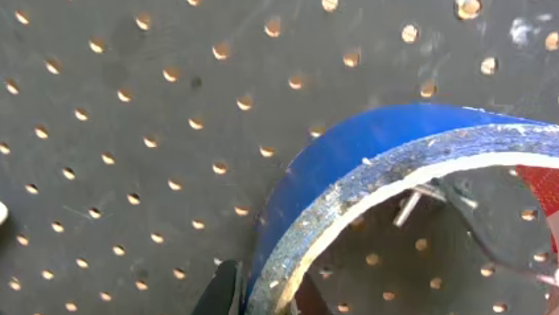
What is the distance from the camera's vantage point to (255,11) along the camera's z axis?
144 mm

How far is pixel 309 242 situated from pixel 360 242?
10.0 centimetres

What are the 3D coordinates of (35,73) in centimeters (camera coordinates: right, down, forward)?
(-8.9, -3.0, 15.1)

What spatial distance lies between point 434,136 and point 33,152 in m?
0.15

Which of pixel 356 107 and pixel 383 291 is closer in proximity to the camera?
pixel 356 107

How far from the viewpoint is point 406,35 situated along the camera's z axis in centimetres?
14.6

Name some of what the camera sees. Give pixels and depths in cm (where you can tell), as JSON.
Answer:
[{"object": "metal peg", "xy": [406, 209], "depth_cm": 16.1}, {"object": "tape roll", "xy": [369, 151]}]

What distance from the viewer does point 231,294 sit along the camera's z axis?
0.08 metres

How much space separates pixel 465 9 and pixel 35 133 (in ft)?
0.53

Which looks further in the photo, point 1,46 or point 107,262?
point 107,262

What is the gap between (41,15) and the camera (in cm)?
14.3

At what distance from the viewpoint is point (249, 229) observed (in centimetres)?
17.3

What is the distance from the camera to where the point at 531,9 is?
14.3cm

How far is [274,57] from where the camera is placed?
5.88 inches

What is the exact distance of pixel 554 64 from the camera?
0.488 ft

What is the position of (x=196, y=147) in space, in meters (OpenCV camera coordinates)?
(-0.031, -0.004, 0.161)

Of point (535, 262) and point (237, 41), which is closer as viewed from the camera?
point (237, 41)

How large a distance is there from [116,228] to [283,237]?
120 millimetres
